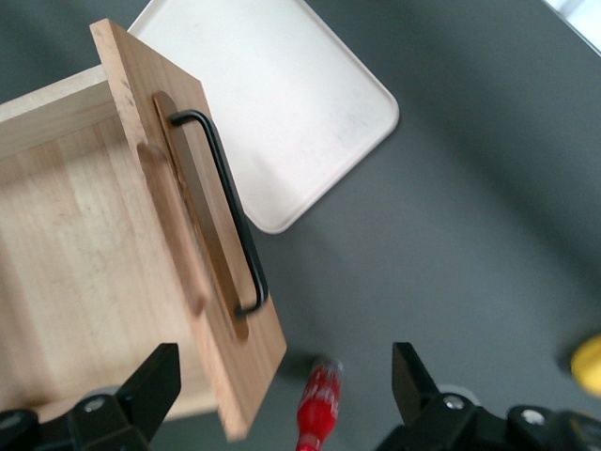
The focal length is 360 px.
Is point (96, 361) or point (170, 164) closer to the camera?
point (170, 164)

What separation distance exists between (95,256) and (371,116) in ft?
1.26

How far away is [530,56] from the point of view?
467mm

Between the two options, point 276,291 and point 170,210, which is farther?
point 276,291

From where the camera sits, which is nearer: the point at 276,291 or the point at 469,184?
the point at 469,184

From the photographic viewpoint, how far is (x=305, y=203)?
54.2cm

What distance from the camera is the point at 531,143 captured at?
48.1 cm

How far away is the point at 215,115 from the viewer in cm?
54.6

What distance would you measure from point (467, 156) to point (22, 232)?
53.5cm

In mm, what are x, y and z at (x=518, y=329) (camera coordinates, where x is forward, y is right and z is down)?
(516, 308, 149)

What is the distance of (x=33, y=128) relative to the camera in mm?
298

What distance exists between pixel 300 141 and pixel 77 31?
0.40 m

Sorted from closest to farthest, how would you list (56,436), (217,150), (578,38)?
(56,436) < (217,150) < (578,38)

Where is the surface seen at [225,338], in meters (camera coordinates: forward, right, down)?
(0.234, -0.051, 0.073)

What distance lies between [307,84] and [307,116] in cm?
4.5

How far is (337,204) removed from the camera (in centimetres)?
53.6

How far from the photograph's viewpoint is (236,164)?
0.55 m

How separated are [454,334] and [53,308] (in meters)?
0.51

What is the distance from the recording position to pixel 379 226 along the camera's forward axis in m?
0.53

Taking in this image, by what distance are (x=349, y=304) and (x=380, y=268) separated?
7.4 centimetres

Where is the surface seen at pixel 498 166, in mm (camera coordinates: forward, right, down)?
(492, 264, -81)

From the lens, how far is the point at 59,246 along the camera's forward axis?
1.158 ft

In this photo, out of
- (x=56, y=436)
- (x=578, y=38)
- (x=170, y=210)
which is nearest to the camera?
(x=56, y=436)
